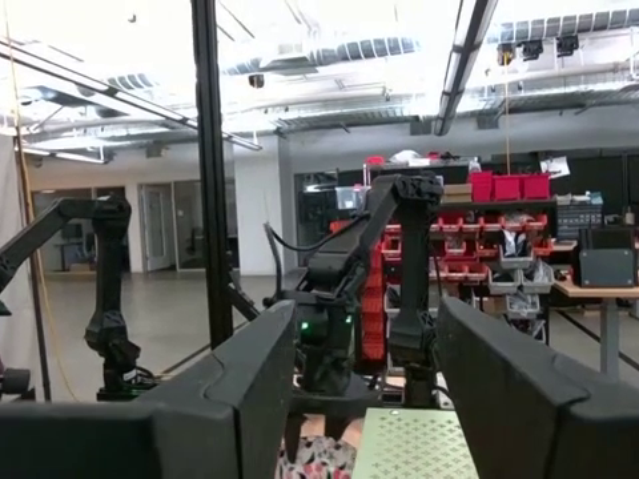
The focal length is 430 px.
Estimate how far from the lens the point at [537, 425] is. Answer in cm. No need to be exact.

The depth of the point at [537, 425] is 6 centimeters.

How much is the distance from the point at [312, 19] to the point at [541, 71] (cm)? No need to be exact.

The vector from the point at [312, 19] to the point at [541, 71] has a length of 239 centimeters.

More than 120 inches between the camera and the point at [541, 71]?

Yes

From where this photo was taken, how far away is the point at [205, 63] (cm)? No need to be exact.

Measured from the camera, the point at [205, 63] is 80 centimeters away.

